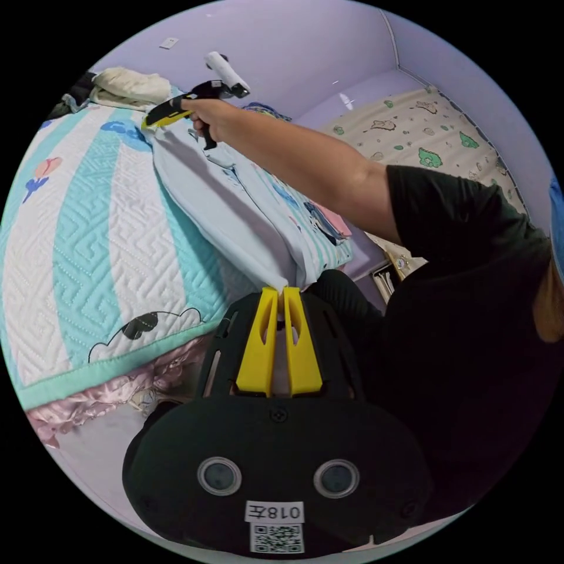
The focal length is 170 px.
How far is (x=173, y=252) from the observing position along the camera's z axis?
205 millimetres

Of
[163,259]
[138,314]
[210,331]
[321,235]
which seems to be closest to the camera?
[138,314]

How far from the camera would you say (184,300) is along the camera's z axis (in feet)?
0.67

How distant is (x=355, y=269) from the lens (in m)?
1.65

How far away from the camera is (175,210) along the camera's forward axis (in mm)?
228

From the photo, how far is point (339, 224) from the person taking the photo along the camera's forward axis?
125.6 cm

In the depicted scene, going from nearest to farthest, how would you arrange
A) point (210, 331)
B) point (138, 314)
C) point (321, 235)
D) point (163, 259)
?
point (138, 314)
point (163, 259)
point (210, 331)
point (321, 235)

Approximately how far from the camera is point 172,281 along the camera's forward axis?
194 millimetres

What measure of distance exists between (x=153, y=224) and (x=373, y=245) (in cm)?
173.5

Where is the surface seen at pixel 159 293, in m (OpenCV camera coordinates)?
(-0.160, 0.008, 0.176)

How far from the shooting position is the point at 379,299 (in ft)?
4.24

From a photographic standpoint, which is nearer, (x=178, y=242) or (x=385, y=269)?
(x=178, y=242)

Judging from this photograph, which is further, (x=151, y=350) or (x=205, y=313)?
(x=205, y=313)

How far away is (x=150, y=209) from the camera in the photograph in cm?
19.1

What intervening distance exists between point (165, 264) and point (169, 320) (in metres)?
0.08

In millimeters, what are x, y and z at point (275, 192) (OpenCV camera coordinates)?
(-42, -488, 774)

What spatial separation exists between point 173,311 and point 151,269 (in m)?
0.06

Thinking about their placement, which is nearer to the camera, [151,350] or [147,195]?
[151,350]

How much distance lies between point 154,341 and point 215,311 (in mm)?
106

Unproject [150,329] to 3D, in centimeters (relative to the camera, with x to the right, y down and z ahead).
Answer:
(-15.9, 5.1, 15.5)

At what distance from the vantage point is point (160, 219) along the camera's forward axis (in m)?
0.20

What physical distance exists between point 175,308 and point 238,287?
11.9cm

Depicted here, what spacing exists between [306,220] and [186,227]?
0.88 metres
